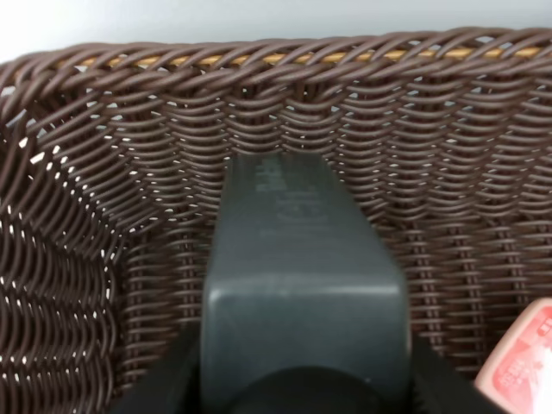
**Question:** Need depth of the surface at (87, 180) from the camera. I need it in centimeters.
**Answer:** It's 20.2 cm away.

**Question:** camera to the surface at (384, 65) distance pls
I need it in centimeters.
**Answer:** Roughly 17.3 cm from the viewpoint.

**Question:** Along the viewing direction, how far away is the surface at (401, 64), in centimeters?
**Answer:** Somewhere near 17.3 cm.

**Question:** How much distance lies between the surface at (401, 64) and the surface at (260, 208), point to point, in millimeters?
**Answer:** It comes to 84 mm.

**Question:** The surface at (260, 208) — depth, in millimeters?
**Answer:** 119 mm, roughly.

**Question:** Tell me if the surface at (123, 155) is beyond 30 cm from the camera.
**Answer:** No

